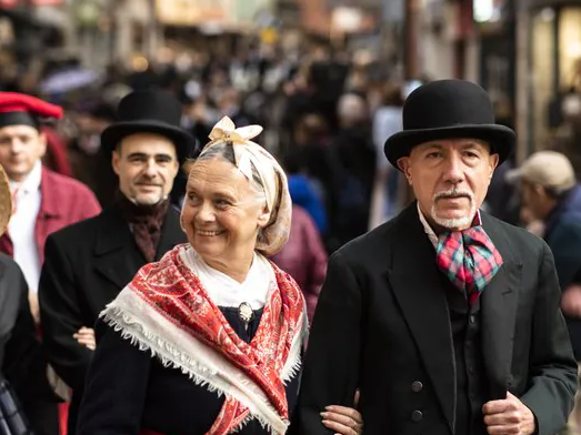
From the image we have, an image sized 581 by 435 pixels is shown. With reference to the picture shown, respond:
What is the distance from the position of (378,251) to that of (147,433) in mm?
757

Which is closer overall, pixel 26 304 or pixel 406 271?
pixel 406 271

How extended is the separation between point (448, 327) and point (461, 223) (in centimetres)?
26

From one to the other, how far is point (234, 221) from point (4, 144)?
6285mm

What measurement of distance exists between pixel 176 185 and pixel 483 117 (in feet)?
24.7

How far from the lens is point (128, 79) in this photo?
182 feet

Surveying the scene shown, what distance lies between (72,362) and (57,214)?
100 inches

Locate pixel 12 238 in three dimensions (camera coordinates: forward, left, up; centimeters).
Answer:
(1465, 115, -9)

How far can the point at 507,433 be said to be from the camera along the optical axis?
862cm

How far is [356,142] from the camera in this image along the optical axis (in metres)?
33.1

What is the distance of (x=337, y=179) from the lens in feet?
102

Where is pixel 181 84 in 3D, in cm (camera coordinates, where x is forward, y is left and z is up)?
(5465, 169, 206)

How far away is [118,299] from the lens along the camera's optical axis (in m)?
9.06

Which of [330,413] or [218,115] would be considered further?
[218,115]

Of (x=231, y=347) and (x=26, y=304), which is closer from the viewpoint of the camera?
(x=231, y=347)

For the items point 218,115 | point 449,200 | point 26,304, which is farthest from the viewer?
point 218,115

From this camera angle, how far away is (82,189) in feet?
49.3

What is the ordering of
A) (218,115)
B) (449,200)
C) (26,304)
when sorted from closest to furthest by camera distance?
(449,200) < (26,304) < (218,115)

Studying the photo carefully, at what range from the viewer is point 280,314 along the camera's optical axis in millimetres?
9165

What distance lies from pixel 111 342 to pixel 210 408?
11.9 inches

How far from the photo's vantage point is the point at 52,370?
41.8ft

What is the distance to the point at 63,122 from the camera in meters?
32.9

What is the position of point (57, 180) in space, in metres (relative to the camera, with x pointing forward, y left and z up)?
(15.00, 0.99, 0.16)
